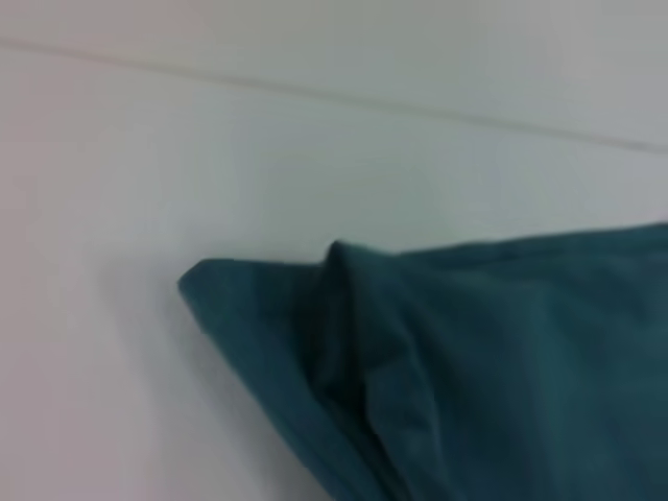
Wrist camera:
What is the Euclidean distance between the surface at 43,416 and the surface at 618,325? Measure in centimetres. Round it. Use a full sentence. From the surface at 43,416 to the surface at 618,325 it is 27 cm.
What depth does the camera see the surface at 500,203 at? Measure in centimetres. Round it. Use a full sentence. The distance from the camera to the surface at 500,203 is 35 cm.
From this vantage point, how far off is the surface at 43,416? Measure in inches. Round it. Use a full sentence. Relative to the camera, the surface at 43,416 sits at a depth of 8 in.
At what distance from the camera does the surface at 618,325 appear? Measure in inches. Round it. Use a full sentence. The z-distance from the camera to the surface at 618,325 is 13 in.
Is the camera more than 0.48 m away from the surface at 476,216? no
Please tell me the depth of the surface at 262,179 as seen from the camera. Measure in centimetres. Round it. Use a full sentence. The surface at 262,179 is at a depth of 29 cm.
